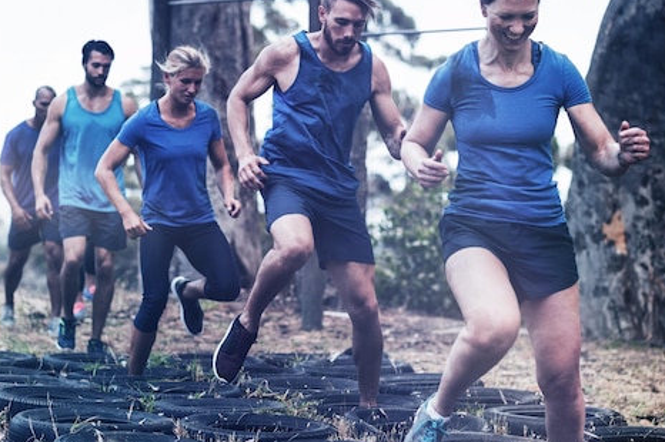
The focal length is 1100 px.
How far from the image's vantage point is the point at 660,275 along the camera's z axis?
455 inches

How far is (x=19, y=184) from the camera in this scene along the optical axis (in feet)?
36.9

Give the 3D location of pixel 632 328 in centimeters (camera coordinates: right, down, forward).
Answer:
(320, 115, 1167)

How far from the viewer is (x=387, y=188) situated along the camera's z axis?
22657mm

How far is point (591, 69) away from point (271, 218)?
702cm

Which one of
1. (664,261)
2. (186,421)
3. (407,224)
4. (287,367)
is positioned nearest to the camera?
(186,421)

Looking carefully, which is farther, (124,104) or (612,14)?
(612,14)

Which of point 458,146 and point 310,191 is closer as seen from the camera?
point 458,146

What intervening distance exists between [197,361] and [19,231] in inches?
152

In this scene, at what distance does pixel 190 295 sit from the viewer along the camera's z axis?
25.5ft

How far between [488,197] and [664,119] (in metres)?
7.71

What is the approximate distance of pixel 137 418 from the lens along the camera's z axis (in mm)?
5474

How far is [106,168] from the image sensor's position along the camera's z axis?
719cm

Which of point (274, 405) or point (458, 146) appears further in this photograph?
point (274, 405)

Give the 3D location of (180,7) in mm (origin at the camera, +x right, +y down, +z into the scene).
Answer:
(-1879, -2636, 13594)

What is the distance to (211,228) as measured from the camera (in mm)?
7271

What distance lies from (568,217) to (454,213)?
837cm

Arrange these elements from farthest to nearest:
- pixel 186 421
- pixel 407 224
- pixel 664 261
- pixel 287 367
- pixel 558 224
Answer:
1. pixel 407 224
2. pixel 664 261
3. pixel 287 367
4. pixel 186 421
5. pixel 558 224

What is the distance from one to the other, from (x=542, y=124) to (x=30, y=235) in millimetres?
8082

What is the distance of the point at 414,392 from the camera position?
22.6ft

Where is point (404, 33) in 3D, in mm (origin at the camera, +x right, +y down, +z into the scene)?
(670, -1746, 10252)

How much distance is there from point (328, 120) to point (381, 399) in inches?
68.4

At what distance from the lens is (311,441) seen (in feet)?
16.6
